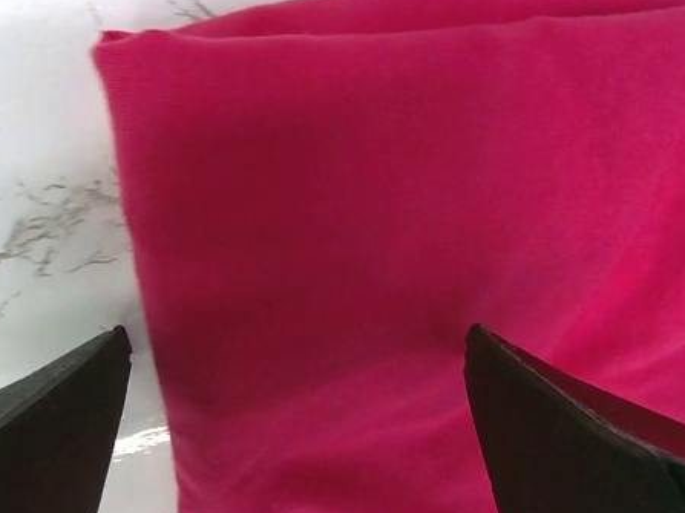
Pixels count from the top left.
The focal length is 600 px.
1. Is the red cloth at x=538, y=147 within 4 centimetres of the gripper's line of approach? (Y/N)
N
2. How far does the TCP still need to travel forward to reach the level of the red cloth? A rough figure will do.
3 centimetres
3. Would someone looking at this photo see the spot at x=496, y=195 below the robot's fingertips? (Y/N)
N
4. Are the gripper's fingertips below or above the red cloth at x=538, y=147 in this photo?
below
